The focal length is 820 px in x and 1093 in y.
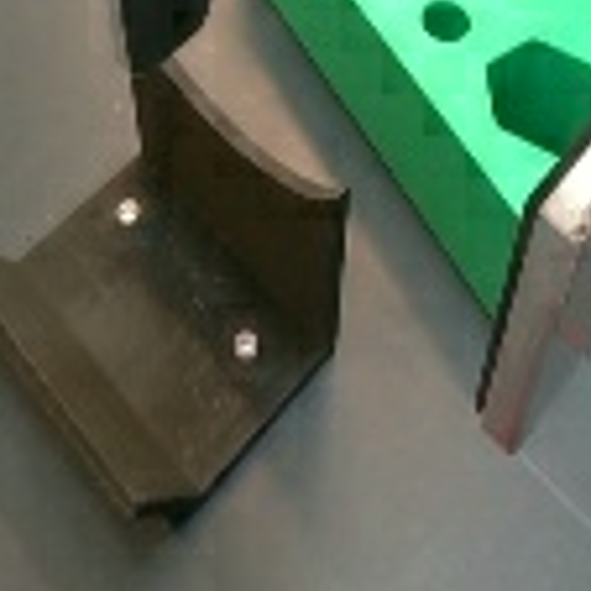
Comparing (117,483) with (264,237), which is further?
(264,237)

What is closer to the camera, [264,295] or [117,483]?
[117,483]

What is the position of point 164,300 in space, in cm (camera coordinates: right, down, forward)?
(-5.5, 0.2, 34.4)

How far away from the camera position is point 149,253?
1.165 ft

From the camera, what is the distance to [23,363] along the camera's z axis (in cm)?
29.4

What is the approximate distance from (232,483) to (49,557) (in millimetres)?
71

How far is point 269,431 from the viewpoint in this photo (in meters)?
0.325

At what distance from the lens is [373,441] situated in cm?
32.4

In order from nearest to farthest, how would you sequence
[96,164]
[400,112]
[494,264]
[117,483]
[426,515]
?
[117,483], [426,515], [494,264], [400,112], [96,164]

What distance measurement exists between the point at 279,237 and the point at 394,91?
8.3 centimetres

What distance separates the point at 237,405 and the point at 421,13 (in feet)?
0.511

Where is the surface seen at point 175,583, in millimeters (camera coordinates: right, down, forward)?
(-44, 79, 295)

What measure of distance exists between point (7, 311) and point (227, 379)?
0.286 ft

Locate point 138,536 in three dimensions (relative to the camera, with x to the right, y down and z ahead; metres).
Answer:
(-0.059, 0.068, 0.303)

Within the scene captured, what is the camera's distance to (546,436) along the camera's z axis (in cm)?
32.7

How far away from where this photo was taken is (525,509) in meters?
0.312

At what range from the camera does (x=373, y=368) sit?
1.116 feet

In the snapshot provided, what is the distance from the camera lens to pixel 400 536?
0.306m

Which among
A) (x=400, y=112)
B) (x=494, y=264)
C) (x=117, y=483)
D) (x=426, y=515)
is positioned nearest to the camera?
(x=117, y=483)

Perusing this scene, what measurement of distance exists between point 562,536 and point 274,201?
14.5cm

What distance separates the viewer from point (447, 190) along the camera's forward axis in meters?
0.351

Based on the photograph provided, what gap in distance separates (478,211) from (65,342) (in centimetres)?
17.1
